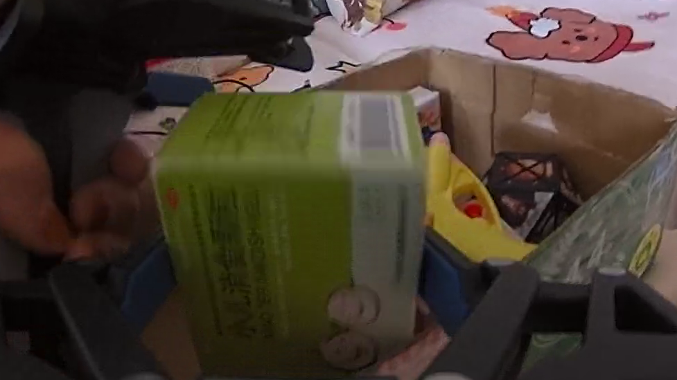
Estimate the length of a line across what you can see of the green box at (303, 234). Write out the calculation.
True size ≈ 5.8 cm
Endpoints: (165, 234), (423, 234)
Size in the image = 423 - 165 = 258 px
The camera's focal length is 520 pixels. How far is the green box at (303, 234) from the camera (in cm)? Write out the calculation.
Depth = focal length · true size / size in the image = 520 · 5.8 / 258 = 11.7 cm
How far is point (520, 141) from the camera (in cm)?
32.3
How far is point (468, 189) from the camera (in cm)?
26.3
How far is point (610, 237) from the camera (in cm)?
18.2
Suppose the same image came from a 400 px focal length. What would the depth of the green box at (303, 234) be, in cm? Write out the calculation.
Depth = focal length · true size / size in the image = 400 · 5.8 / 258 = 9.0 cm
